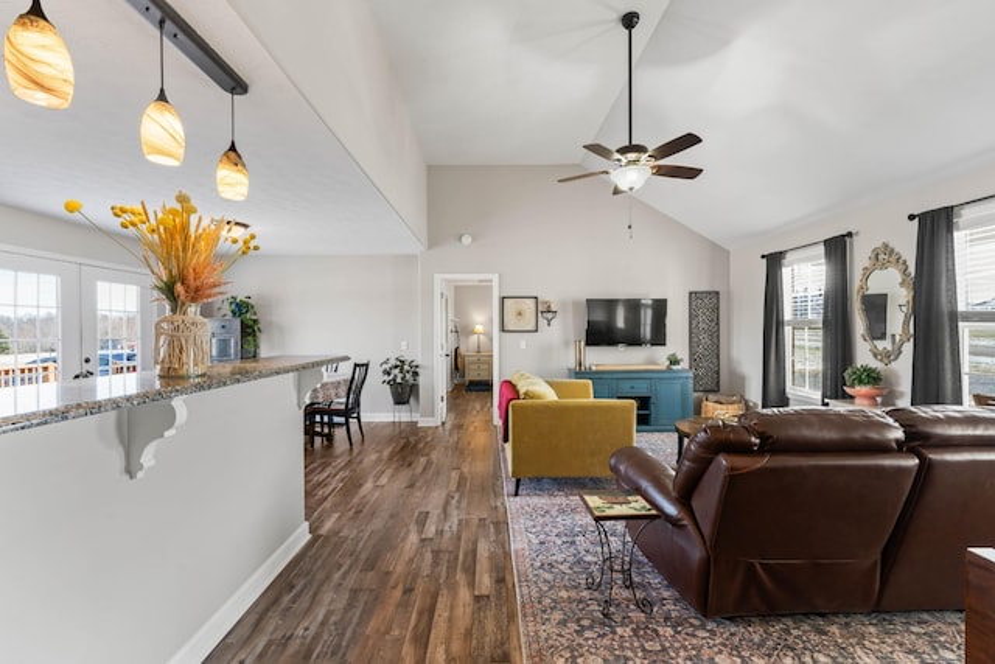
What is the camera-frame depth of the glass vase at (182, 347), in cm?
170.3
